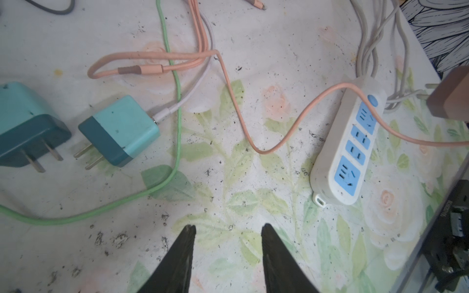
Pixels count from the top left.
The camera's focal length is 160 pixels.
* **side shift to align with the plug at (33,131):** left by 13.5 centimeters
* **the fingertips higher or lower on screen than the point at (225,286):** higher
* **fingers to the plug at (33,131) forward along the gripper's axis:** 4.6 centimeters
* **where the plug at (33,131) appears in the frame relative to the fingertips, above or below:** above
